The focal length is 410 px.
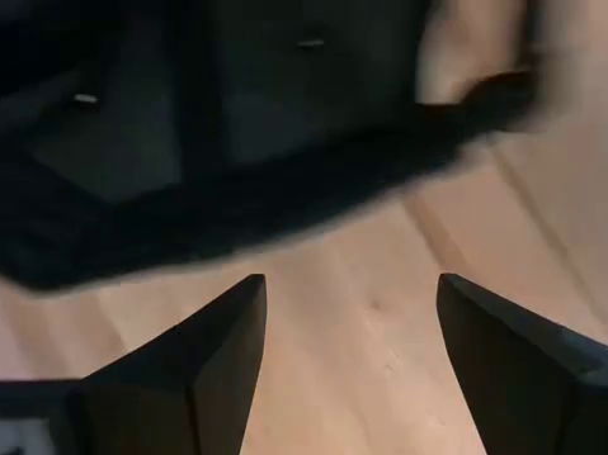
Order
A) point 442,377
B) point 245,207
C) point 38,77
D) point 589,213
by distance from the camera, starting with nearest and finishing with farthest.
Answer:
point 589,213
point 442,377
point 245,207
point 38,77

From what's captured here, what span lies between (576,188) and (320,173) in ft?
0.36

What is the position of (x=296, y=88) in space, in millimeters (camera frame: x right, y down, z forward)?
(-3, -67, 200)

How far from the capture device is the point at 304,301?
0.671ft

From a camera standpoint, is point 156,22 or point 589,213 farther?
point 156,22

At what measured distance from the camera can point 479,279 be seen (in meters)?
0.18

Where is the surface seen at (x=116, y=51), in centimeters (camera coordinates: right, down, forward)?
(-10.5, -9.9, 23.5)

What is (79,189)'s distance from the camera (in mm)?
248

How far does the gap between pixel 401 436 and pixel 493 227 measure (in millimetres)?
106

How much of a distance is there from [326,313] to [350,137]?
85mm

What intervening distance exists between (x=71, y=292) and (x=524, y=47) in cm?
27.3

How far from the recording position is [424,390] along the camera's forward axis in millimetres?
187

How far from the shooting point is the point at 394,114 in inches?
7.29

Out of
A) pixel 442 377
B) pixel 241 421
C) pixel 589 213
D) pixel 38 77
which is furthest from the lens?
pixel 38 77

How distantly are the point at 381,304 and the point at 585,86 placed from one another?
0.12 metres

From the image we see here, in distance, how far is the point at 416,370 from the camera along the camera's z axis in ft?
0.62

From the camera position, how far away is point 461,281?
0.10m

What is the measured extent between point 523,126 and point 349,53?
0.08 meters

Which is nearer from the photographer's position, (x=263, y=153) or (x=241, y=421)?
(x=241, y=421)

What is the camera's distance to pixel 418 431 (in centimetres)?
18.9

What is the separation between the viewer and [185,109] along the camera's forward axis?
221mm

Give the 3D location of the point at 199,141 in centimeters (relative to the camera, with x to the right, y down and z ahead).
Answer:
(-5.4, -4.5, 22.0)

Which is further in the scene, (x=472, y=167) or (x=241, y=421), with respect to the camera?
(x=472, y=167)
